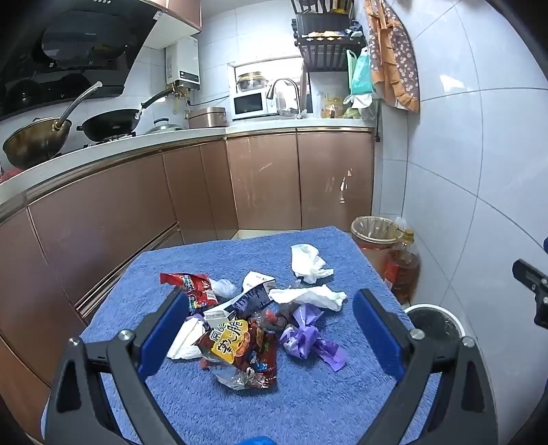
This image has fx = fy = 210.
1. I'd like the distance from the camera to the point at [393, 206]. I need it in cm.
100.0
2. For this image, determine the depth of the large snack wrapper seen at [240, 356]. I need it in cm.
20.1
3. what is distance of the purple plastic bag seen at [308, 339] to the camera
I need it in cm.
22.0
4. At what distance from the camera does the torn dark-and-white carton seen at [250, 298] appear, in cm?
31.2
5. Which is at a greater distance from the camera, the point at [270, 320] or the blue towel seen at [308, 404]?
point at [270, 320]
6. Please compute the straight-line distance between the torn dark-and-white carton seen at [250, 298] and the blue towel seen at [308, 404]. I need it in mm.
181
